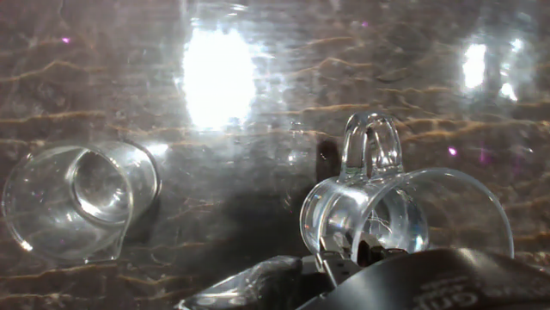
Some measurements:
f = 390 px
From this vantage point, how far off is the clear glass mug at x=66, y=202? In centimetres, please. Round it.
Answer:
35
